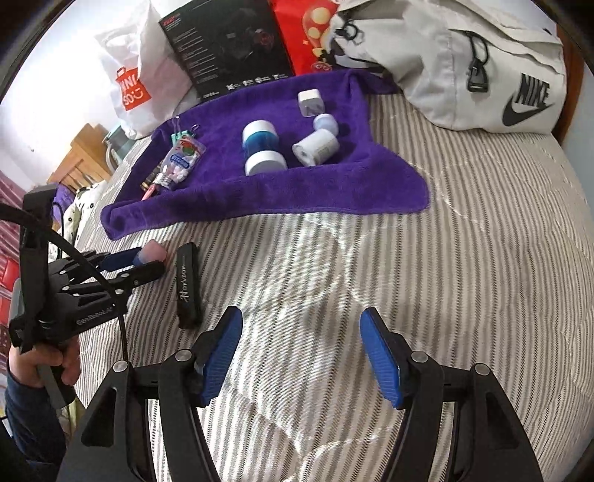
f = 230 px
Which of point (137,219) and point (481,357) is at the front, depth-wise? point (481,357)
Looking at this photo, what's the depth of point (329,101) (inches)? 10.0 inches
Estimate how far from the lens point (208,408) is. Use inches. 5.2 inches
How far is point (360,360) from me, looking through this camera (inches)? 5.1 inches
